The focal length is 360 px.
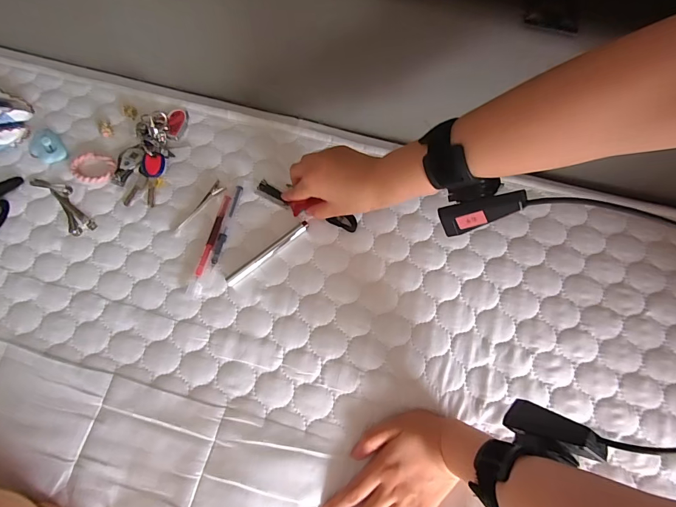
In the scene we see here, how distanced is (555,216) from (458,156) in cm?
23.3

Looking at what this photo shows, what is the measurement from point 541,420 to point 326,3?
0.420 metres

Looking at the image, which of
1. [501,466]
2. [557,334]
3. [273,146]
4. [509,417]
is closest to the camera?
[501,466]

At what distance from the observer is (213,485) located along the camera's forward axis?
0.357 meters

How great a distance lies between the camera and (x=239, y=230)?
0.449 m

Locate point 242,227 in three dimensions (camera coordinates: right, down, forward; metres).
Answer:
(-0.118, -0.033, 0.450)

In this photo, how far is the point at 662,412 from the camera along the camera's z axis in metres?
0.367

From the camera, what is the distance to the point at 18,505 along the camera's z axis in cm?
32.8

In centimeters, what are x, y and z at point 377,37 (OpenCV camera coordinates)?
(4.0, -21.4, 35.9)

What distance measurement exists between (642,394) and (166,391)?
498 millimetres

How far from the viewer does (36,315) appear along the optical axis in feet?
1.385

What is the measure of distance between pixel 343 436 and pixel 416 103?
36.8 centimetres

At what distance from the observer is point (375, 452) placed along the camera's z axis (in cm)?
36.3

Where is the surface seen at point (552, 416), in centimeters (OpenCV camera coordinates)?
(17.5, 13.3, 29.6)

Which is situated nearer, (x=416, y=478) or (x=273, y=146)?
(x=416, y=478)

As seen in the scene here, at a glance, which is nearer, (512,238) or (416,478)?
(416,478)

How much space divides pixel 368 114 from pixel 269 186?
0.154 metres

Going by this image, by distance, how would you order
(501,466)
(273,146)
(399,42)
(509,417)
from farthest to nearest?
(273,146)
(399,42)
(509,417)
(501,466)

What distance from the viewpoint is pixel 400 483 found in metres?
0.349

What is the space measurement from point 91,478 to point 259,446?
0.173m

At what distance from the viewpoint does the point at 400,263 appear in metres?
0.427

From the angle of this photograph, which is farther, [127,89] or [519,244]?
[127,89]

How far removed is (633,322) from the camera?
1.289 feet
